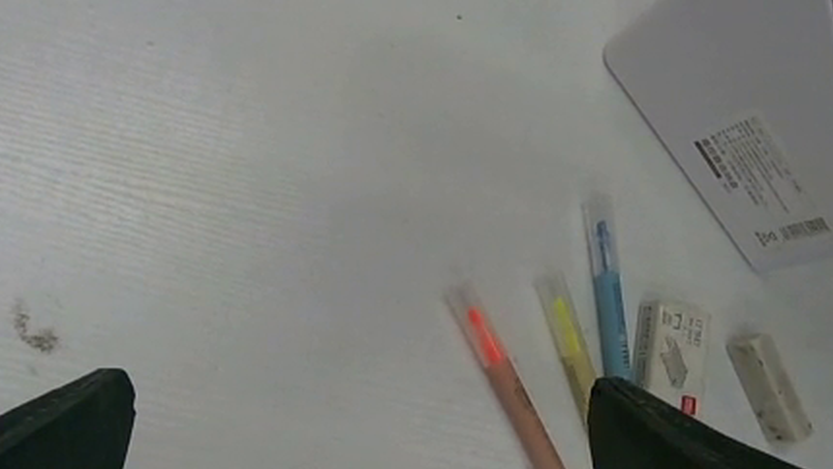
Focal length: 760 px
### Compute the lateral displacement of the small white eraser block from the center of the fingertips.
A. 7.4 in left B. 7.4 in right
B.

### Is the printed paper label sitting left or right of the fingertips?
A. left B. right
B.

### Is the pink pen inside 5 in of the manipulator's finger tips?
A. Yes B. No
B.

